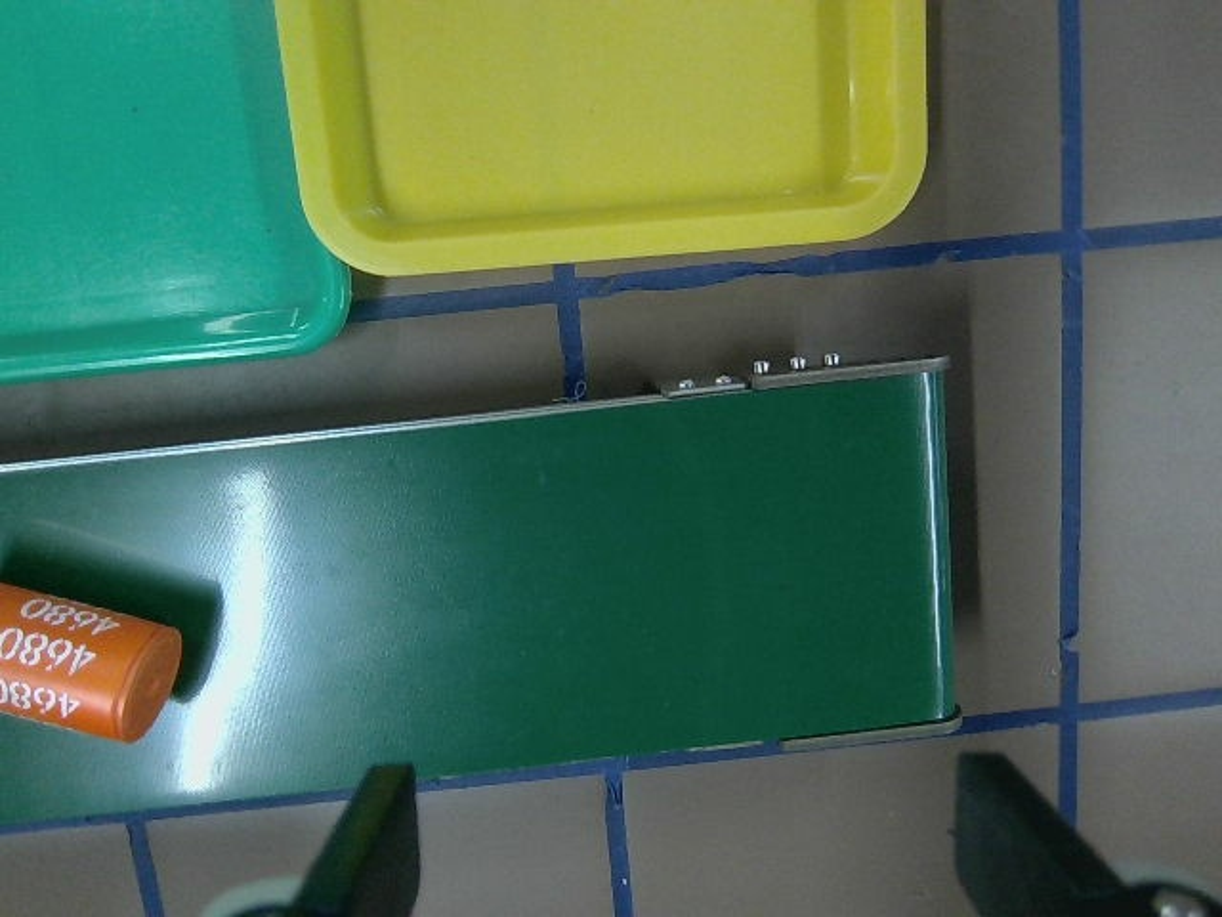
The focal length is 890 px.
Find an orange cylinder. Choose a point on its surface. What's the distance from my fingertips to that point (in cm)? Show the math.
Where the fingertips would meet: at (680, 778), depth ≈ 16.0 cm
Orange cylinder: at (90, 669), depth ≈ 34.1 cm
Forward = object depth − fingertip depth = 34.1 − 16.0 = 18.1 cm
Right of the fingertips ≈ -21.3 cm
Down from the fingertips ≈ 2.4 cm
Distance = √(forward² + right² + down²) = √(18.1² + (-21.3)² + 2.4²) = 28.1 cm
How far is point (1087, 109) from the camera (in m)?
0.403
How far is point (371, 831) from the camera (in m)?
0.122
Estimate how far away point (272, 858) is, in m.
0.458
